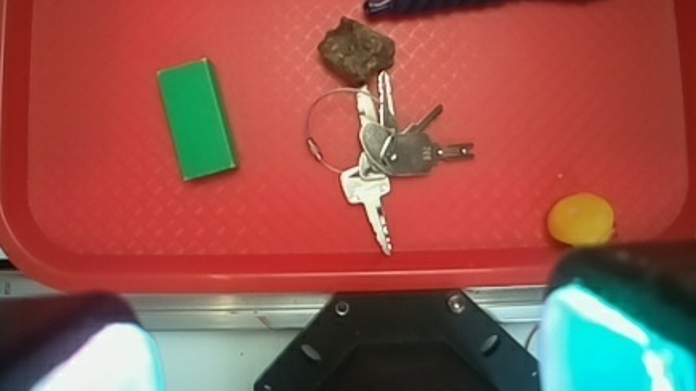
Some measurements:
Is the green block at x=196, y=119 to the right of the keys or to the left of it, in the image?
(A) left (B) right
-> (A) left
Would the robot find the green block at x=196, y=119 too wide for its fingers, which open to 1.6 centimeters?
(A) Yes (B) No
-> (A) Yes
